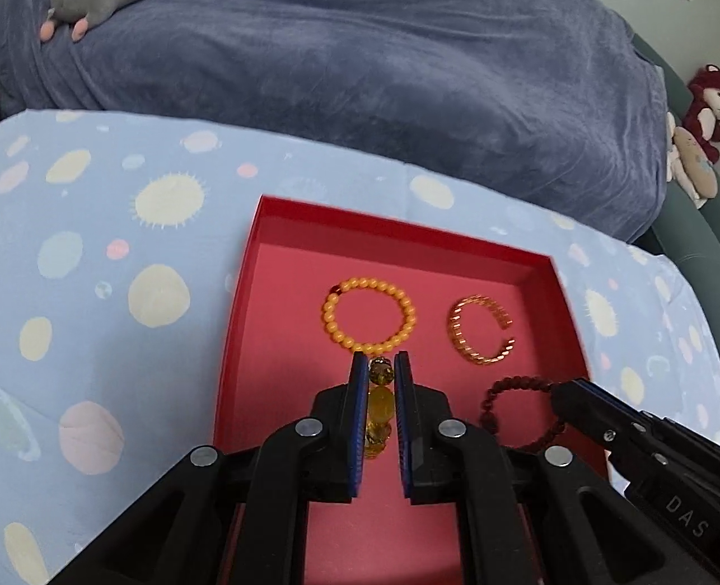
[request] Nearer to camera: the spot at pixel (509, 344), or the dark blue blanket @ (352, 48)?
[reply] spot at pixel (509, 344)
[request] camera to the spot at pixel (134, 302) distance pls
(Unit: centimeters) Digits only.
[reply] 19.5
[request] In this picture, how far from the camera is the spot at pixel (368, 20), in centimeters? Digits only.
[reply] 72.1
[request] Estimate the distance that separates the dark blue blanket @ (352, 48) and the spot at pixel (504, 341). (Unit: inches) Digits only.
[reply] 26.6
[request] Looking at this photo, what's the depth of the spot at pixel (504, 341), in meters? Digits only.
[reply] 0.261
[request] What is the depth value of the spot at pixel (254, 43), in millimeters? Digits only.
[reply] 553
